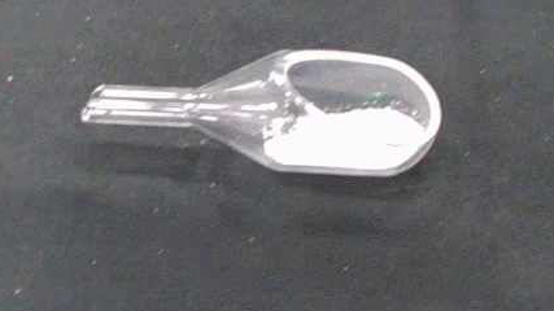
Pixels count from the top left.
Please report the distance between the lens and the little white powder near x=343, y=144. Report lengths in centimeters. 22.9 cm
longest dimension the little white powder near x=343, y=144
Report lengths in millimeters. 45 mm
